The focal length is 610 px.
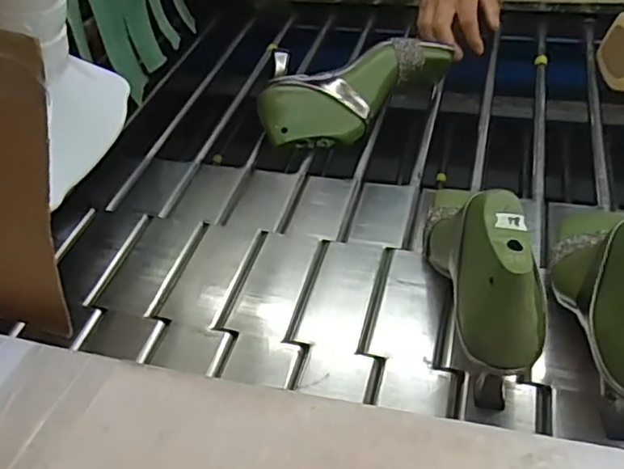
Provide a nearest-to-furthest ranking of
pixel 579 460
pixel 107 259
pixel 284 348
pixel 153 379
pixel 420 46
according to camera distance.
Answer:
pixel 579 460 < pixel 153 379 < pixel 284 348 < pixel 107 259 < pixel 420 46

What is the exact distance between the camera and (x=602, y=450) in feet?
1.23

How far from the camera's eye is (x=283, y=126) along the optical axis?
69.4cm

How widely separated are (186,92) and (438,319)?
1.627ft

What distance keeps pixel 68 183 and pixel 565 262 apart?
40.4 cm

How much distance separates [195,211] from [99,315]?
0.15 m

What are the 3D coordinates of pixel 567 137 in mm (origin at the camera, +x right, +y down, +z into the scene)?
(424, -162, 1010)

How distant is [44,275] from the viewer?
1.487ft

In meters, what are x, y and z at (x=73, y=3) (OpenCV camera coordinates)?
(-0.237, -0.230, 0.606)

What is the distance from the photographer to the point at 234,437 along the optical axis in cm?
39.4

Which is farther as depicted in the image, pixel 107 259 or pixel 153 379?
pixel 107 259

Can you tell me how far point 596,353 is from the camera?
1.354 ft

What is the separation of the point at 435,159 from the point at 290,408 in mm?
695

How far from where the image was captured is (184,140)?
0.77 meters

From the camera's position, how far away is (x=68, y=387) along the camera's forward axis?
1.424ft

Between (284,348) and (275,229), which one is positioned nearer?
(284,348)

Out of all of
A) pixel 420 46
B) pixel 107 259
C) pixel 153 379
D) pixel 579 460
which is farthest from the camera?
pixel 420 46

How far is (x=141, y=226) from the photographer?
0.64 metres

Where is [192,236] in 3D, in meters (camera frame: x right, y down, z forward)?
(-0.122, 0.002, 0.621)

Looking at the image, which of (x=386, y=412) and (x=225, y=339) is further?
(x=225, y=339)

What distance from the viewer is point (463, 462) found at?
0.38 m

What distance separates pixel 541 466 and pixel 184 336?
303 mm
